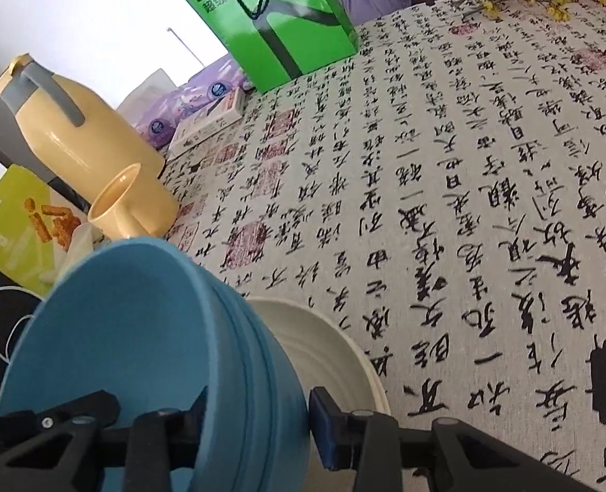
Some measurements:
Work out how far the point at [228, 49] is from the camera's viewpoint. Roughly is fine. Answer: About 54 cm.
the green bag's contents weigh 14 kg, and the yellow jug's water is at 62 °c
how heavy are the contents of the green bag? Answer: 14 kg
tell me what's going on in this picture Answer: a black gripper is at a blue cup-like container, with a pale plate beside it on a cloth covered in black handwritten-style characters. towards the back there's a yellow jug with a grey handle, a smaller yellow cup, a bright green bag and some purple packaging.
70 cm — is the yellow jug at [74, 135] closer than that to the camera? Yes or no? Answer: Yes.
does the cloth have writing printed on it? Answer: yes, it's covered in black characters.
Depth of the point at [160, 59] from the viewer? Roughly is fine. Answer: About 259 cm.
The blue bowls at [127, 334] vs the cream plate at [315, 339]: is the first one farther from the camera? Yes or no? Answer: No.
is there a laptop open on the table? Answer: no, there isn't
